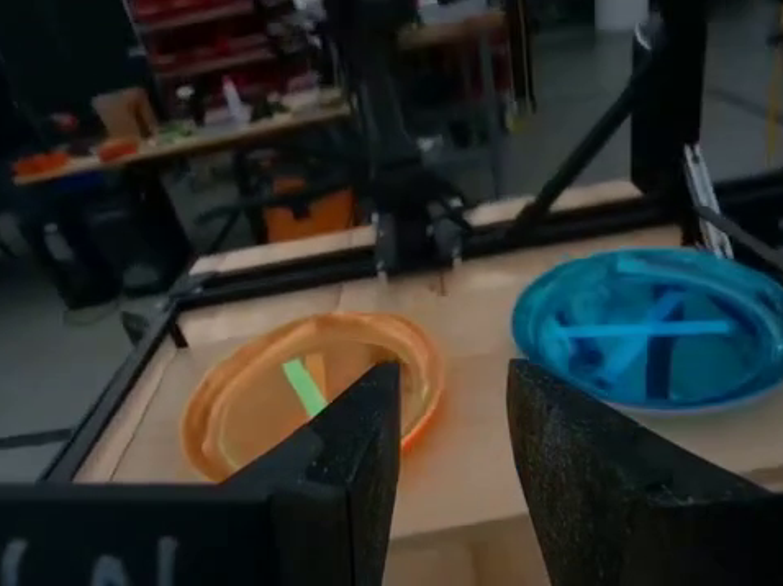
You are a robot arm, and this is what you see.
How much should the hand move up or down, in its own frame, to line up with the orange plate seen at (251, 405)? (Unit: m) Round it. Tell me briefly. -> It's 0.12 metres down in the gripper's frame.
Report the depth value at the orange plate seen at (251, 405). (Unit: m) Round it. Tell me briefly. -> That's 0.33 metres.
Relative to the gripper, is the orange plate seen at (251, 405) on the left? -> Yes
